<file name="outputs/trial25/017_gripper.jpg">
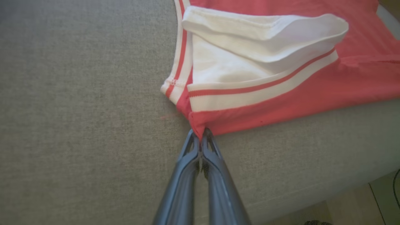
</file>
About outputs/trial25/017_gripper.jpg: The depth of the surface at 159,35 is 129 mm.
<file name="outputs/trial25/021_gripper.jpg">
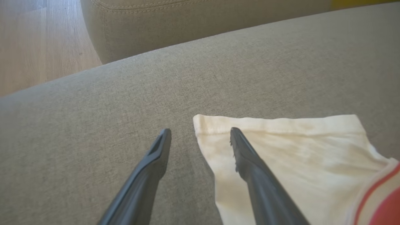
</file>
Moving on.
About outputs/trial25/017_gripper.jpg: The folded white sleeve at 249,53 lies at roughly 127 mm from the camera.
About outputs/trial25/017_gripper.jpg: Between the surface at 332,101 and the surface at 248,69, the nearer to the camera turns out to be the surface at 248,69.
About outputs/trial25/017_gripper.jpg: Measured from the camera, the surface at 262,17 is 135 mm away.
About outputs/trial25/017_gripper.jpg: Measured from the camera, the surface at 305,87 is 137 mm away.
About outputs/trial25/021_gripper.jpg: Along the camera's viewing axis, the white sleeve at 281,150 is 120 mm out.
